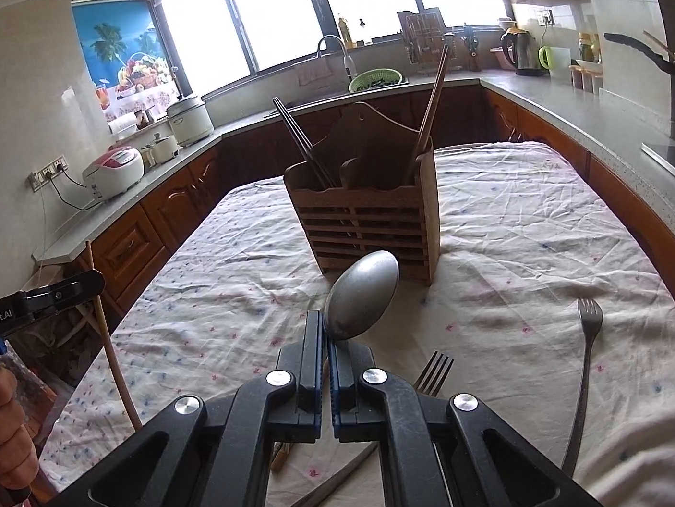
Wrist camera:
If the spoon at pixel (361, 295) and the fork at pixel (438, 366) were towed in a line straight toward the camera, would the spoon at pixel (361, 295) be in front?

yes

If a torch held at the camera lights two identical objects, which ends up lit more strongly, the fork at pixel (438, 366) or the spoon at pixel (361, 295)?

the spoon

